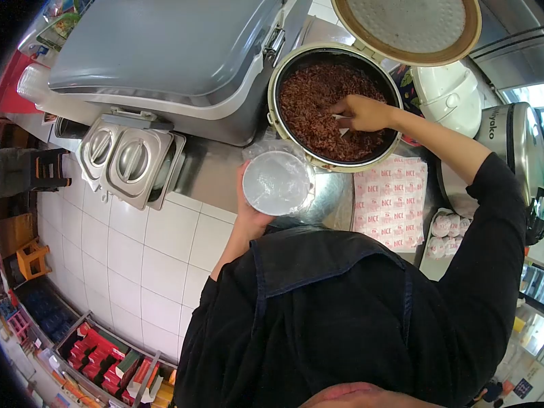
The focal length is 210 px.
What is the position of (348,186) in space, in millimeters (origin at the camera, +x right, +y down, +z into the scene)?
(205, -48, 536)

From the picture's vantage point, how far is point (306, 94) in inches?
15.60

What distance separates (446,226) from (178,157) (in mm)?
785

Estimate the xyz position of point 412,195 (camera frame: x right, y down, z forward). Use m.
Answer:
(0.420, -0.030, 0.529)

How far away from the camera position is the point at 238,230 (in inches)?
14.36

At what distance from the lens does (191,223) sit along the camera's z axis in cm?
138.3

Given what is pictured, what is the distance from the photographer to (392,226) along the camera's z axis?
1.771ft

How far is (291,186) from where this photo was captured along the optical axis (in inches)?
13.25

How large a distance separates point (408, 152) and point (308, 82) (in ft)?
1.297

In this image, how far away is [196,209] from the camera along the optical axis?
1360mm

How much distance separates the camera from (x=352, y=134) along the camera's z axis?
0.383 metres

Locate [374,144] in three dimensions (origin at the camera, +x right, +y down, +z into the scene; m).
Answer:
(0.194, -0.117, 0.357)

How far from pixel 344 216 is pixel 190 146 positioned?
450 mm

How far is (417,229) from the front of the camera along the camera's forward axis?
0.538m

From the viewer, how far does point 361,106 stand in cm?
28.7
